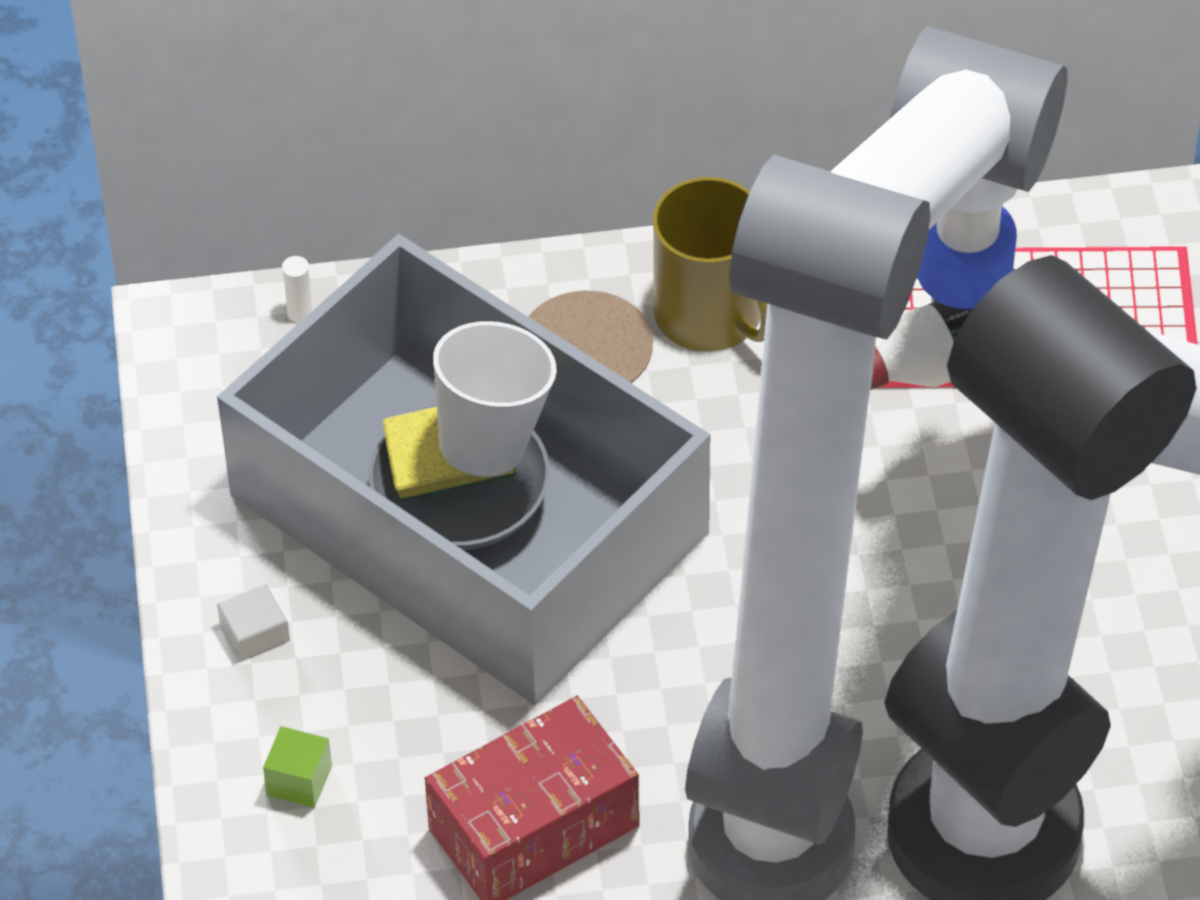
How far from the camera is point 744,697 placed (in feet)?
9.19

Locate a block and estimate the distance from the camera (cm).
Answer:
(297,766), 296.6 cm

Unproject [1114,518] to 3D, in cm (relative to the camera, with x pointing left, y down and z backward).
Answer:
(-38.3, 5.1, -313.4)

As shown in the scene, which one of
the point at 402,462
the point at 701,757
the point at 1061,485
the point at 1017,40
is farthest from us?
the point at 1017,40

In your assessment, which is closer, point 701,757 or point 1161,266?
point 701,757

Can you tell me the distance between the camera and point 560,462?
316.9cm

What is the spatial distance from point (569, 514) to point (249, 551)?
0.24 m

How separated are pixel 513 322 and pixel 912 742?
0.43m

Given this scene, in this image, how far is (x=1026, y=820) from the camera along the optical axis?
2846 millimetres

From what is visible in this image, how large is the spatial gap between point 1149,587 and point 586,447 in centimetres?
43.0

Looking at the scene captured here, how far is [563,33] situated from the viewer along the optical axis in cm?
349.3

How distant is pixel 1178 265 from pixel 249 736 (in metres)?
0.82

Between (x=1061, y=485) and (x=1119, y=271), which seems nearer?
(x=1061, y=485)

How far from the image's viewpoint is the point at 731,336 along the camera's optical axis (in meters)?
3.23

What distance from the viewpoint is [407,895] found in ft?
9.66

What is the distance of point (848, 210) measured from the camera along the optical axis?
2503 millimetres

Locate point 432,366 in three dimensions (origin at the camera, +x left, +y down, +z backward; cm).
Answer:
(12.8, -6.4, -322.7)

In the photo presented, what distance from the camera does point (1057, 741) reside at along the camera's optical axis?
2.79m
